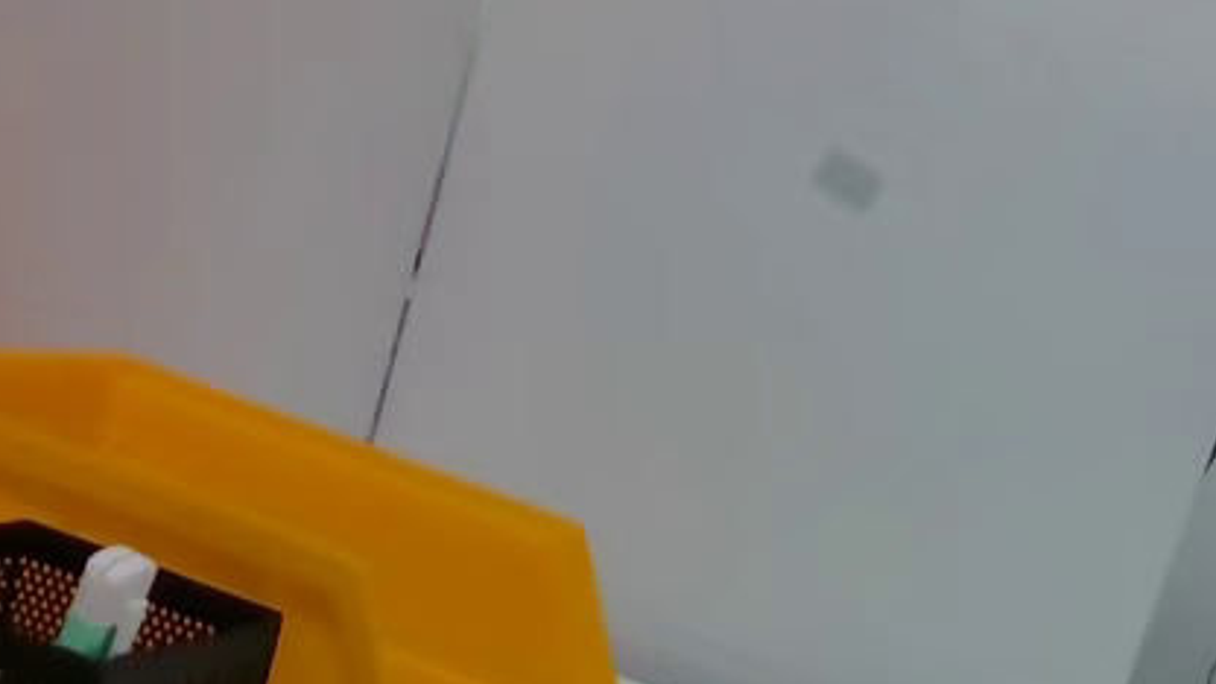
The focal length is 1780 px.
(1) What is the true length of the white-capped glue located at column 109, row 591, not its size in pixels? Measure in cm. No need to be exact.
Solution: 2 centimeters
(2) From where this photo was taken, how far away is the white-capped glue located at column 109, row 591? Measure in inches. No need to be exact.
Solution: 14 inches
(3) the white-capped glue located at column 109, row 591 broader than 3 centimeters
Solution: no
